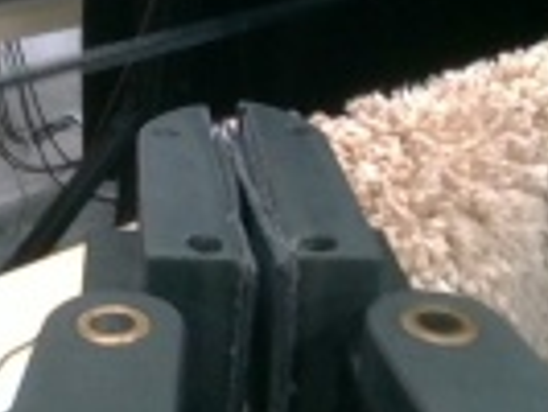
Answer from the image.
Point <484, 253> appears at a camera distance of 151 mm.
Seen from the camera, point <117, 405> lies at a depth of 62 mm.
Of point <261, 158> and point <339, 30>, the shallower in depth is point <261, 158>.
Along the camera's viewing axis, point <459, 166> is 152 mm out.
